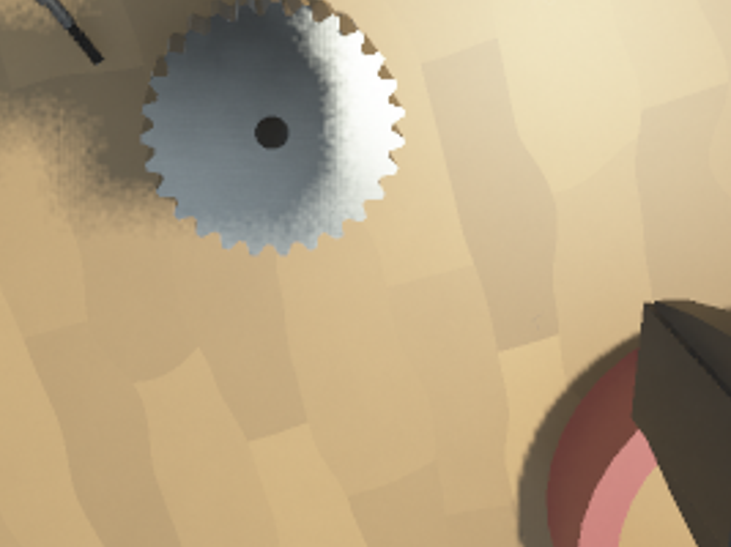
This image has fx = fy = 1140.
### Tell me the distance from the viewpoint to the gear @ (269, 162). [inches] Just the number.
8.8

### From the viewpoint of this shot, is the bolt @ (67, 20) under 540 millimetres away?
yes

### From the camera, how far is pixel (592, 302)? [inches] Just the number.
10.5

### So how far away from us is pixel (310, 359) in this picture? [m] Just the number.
0.264

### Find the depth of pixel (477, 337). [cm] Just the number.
26.7

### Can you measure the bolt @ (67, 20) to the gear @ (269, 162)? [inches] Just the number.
2.0

